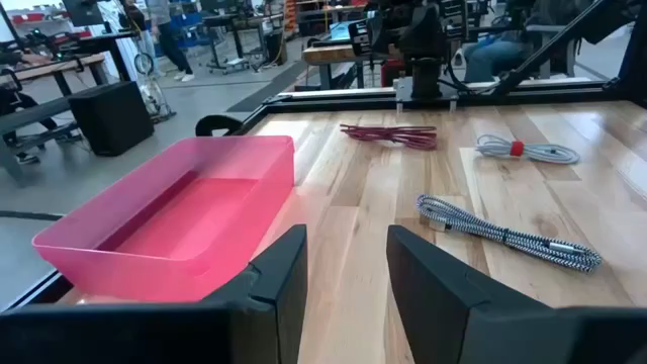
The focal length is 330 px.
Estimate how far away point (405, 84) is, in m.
0.738
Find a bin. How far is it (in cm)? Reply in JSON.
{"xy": [173, 218], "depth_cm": 41.8}
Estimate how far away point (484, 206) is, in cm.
36.6
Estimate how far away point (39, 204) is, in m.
2.373
